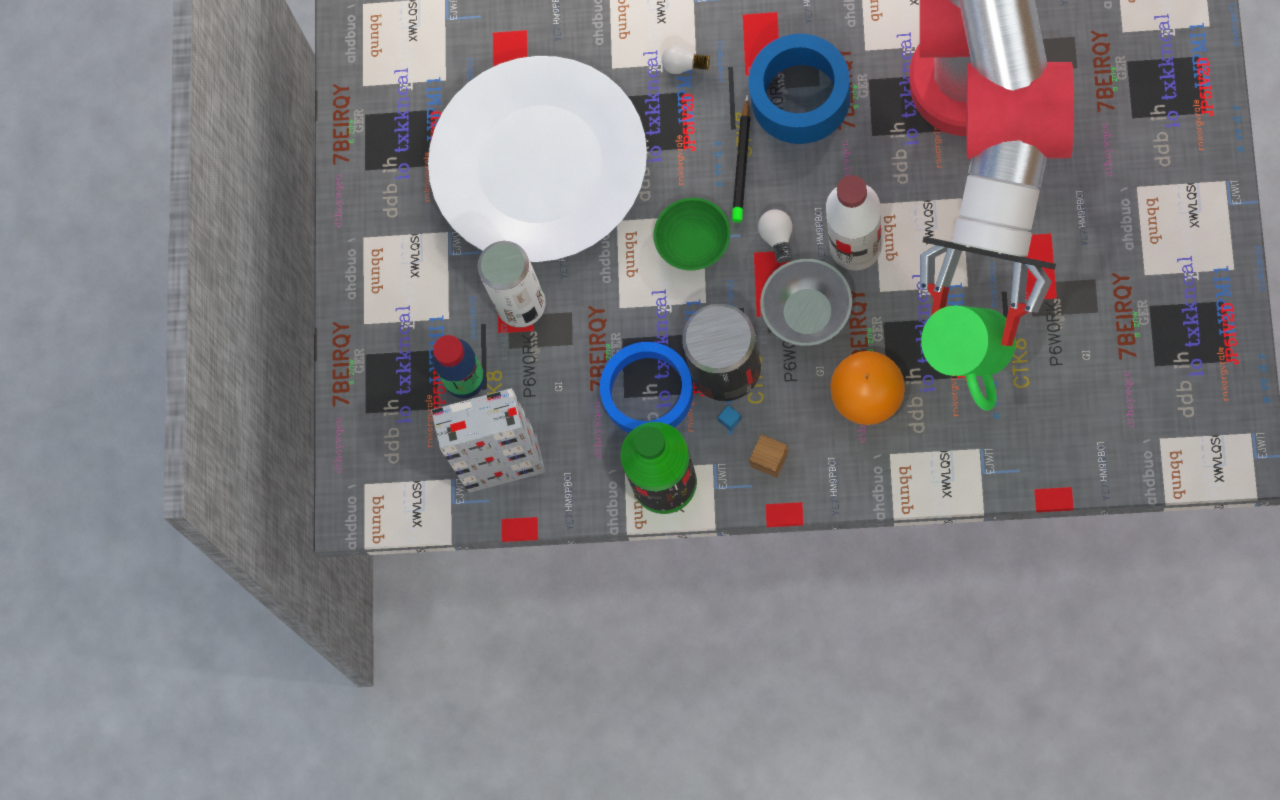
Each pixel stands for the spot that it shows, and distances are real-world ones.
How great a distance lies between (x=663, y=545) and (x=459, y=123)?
0.812 metres

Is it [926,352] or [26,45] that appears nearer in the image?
[926,352]

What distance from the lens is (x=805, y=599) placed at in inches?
135.95

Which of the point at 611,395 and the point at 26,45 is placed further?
the point at 26,45

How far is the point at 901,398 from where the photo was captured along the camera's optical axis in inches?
107.19

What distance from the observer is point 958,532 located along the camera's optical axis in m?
3.457

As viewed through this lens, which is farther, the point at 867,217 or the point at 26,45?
the point at 26,45

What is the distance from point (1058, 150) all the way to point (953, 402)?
1.004 feet

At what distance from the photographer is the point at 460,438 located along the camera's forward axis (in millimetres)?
2616

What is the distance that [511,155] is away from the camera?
2.882 m

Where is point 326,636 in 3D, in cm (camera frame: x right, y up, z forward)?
(-37.8, -28.5, 320.8)

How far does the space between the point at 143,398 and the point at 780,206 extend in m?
1.159

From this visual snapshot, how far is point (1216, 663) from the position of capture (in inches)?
132.92

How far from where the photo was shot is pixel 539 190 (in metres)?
2.867

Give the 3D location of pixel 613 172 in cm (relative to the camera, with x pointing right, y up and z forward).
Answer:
(-2.9, 24.5, 285.9)

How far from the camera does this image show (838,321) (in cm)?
278.2

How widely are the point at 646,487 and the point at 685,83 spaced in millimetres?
493
